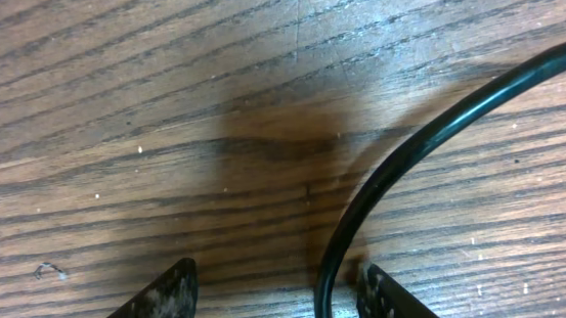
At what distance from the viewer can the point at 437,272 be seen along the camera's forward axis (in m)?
0.095

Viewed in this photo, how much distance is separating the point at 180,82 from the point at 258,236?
4.8cm

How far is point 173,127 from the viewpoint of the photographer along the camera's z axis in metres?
0.091

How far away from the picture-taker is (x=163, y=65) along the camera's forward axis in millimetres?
89

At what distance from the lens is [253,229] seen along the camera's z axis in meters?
0.095

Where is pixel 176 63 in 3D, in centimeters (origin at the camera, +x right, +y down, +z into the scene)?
(-2.8, -2.5, 8.8)

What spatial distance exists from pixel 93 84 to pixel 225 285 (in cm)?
6.8

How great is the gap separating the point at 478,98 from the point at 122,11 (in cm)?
9.4

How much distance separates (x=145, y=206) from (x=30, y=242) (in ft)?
0.129

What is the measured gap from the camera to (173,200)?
0.095 metres

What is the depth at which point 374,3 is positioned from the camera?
83 mm

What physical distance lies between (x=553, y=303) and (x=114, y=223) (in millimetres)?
130

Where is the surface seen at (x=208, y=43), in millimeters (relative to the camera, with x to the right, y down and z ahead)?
(-20, -30, 87)

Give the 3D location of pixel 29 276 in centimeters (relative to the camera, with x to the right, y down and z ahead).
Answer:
(-7.9, 3.7, 10.2)

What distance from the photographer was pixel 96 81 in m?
0.090

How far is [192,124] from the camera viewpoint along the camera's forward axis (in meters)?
0.091

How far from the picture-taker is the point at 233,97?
8.9 cm

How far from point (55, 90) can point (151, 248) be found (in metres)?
0.052
